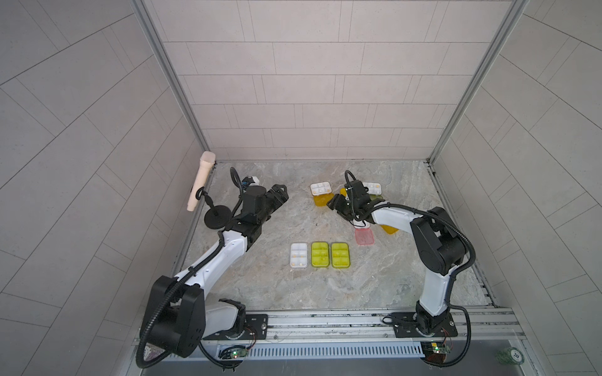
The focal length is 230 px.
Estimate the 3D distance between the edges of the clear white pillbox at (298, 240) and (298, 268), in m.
0.10
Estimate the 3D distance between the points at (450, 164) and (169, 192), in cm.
126.7
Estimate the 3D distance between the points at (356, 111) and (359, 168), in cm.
29.7
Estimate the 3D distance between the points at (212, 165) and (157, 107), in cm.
31.3
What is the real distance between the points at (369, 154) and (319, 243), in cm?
58.3
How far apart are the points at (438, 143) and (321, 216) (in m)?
0.71
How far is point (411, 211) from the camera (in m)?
0.59
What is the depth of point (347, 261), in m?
0.88
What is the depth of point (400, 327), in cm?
73.5
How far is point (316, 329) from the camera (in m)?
0.74
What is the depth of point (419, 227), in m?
0.52
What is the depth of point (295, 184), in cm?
112.7
